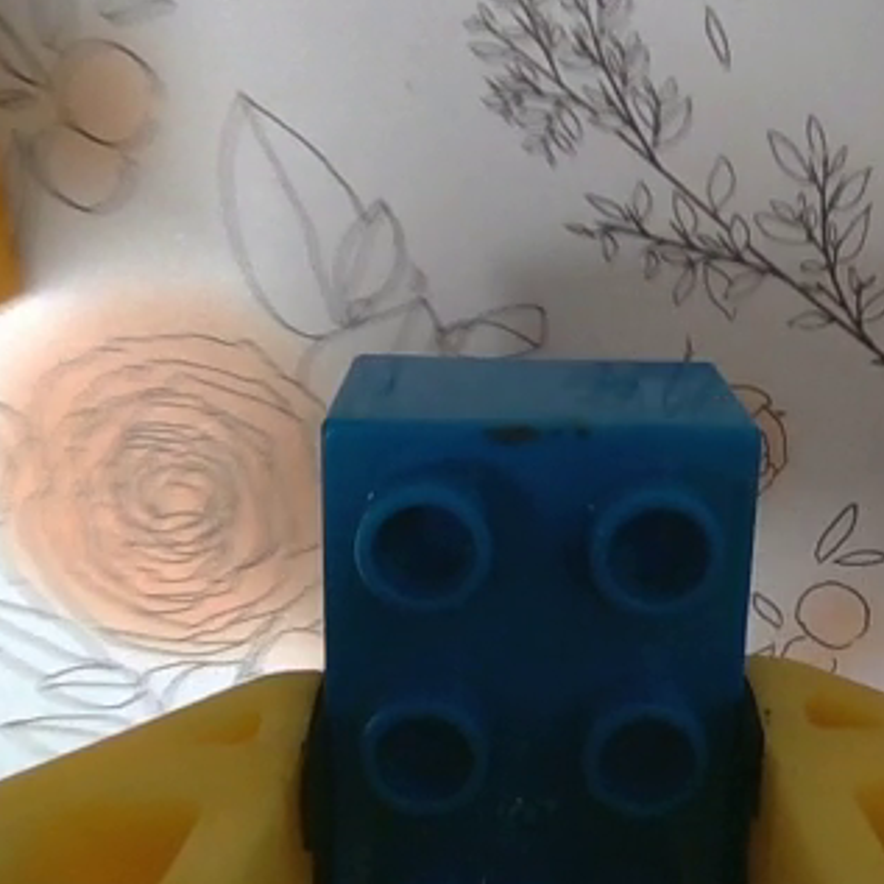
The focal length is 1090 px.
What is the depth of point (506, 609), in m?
0.08
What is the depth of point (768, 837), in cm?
7.4
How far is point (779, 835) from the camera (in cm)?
7.1
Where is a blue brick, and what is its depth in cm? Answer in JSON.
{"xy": [539, 522], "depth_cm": 7.9}
